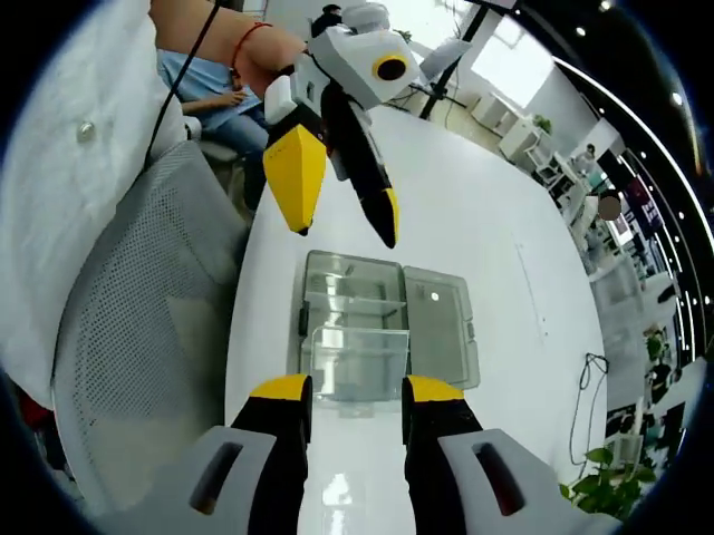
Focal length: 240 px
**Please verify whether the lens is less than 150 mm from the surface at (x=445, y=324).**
no

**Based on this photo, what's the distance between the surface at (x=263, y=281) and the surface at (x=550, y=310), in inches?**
24.3 in

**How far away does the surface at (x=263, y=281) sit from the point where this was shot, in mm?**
272 mm

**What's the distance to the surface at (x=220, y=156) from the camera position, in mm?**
778 mm

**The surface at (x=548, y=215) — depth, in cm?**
70.3 cm

